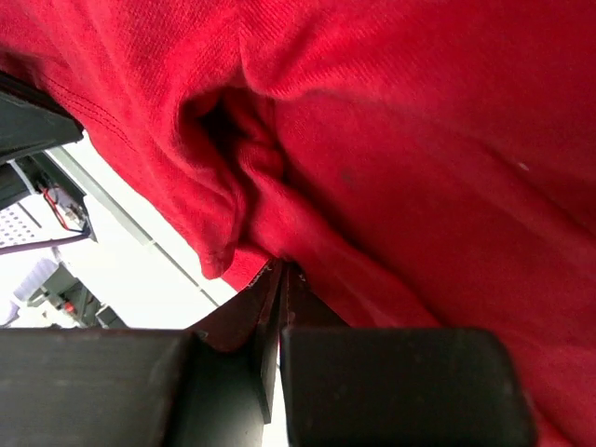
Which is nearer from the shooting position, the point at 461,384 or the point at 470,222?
the point at 461,384

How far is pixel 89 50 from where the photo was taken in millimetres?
124

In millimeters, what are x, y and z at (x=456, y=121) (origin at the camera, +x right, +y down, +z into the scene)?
(30, -20, 68)

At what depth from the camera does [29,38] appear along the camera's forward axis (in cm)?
15.9

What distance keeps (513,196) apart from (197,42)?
75 millimetres

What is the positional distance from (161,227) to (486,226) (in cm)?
20.5

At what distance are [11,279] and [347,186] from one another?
32.78 inches

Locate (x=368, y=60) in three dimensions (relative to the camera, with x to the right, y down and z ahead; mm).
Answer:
(13, -32, 68)

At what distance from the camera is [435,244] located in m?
0.094

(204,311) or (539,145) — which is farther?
(204,311)

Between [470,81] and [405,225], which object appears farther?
[405,225]

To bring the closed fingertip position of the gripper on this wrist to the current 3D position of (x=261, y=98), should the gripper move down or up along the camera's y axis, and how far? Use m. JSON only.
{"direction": "up", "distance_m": 0.053}

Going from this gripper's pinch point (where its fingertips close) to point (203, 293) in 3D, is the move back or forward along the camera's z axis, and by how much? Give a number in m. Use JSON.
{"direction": "forward", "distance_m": 0.121}

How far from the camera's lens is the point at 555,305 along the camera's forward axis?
82 mm

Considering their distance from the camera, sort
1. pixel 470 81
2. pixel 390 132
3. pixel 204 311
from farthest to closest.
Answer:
pixel 204 311 > pixel 390 132 > pixel 470 81

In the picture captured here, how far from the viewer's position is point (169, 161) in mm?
129

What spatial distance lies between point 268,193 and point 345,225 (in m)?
0.026

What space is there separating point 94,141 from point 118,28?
0.395ft

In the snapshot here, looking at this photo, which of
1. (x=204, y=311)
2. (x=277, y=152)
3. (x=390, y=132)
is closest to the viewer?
(x=390, y=132)

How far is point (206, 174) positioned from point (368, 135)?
0.051 meters

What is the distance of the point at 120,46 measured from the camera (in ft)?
0.281

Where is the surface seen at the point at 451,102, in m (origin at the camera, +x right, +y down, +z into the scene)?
(0.028, -0.023, 0.066)

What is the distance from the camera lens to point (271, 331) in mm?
82

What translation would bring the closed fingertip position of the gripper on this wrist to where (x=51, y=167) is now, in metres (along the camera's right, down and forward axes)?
(-0.214, -0.072, 0.173)

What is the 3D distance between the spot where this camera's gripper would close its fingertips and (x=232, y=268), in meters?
0.026

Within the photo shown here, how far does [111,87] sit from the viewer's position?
128mm

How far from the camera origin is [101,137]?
0.583ft
